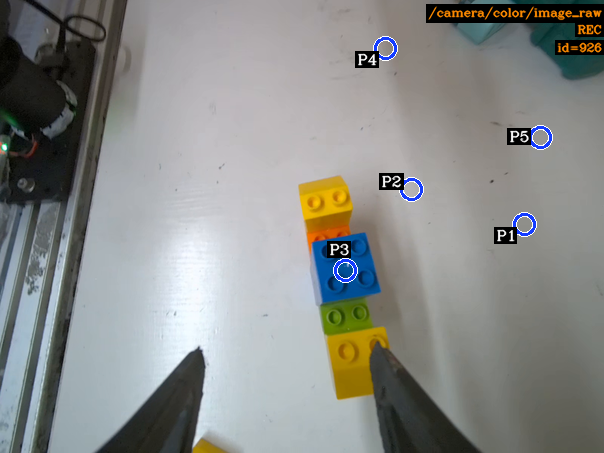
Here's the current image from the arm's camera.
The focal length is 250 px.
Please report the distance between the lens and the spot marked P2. 25.9 cm.
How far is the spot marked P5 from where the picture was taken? 27.5 cm.
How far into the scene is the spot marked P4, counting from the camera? 30.0 cm.
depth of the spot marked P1 25.3 cm.
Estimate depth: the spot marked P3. 15.9 cm.
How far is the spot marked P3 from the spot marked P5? 26.4 cm.
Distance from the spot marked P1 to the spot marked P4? 22.3 cm.
